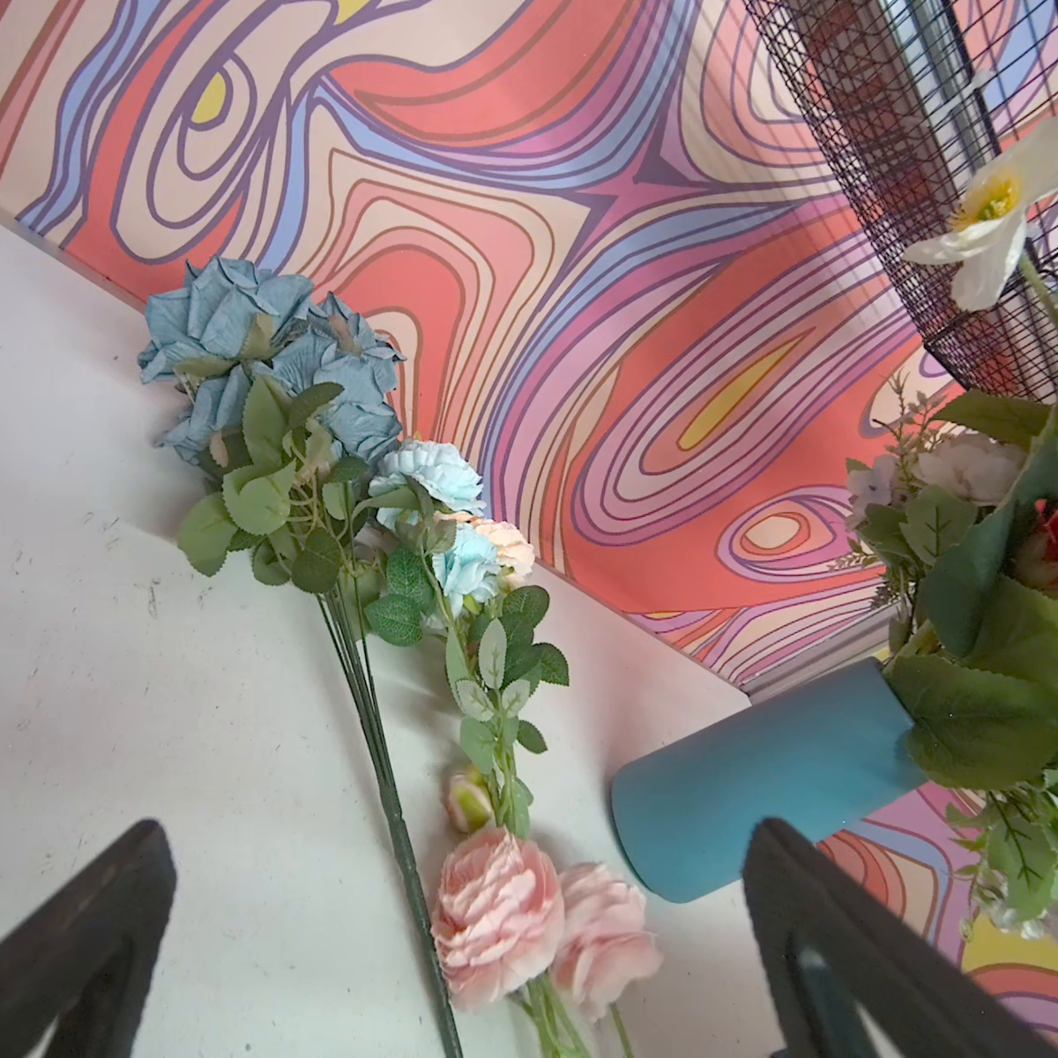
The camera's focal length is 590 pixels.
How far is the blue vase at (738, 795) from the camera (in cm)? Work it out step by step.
True span ≈ 20.7 cm
Edges: (624, 849), (907, 716)
Span in pixels = √((907 - 624)² + (849 - 716)²) = 313 px
Depth = focal length × true span / span in pixels = 590 × 20.7 / 313 = 39.0 cm
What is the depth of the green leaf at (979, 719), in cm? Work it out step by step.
True span ≈ 6.4 cm
Edges: (961, 787), (993, 673)
Span in pixels = √((993 - 961)² + (787 - 673)²) = 118 px
Depth = focal length × true span / span in pixels = 590 × 6.4 / 118 = 32.0 cm
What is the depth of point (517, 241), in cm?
46.0
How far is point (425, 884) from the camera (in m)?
0.316
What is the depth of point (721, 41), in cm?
39.3
